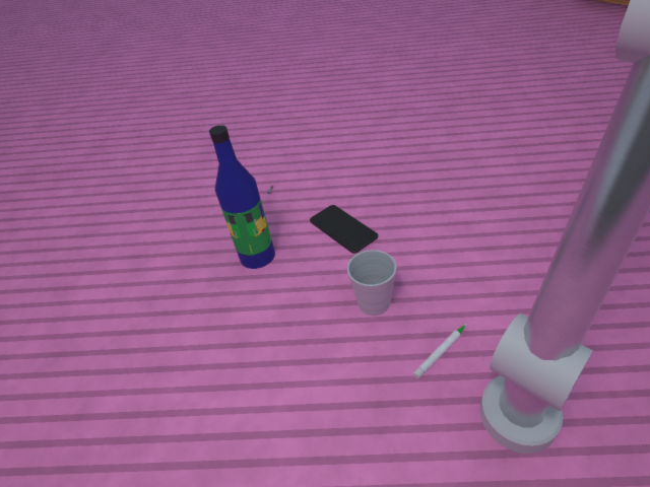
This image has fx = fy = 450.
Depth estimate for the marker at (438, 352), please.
29.1 inches.

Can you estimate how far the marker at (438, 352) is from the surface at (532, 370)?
9.0 inches.

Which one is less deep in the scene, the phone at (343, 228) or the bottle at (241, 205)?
The bottle.

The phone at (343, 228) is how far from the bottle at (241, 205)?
9.9 inches.

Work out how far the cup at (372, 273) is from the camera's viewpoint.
32.9 inches.

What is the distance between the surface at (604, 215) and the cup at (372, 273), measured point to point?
18.1 inches.

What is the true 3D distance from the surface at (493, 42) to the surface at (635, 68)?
56.7 inches.

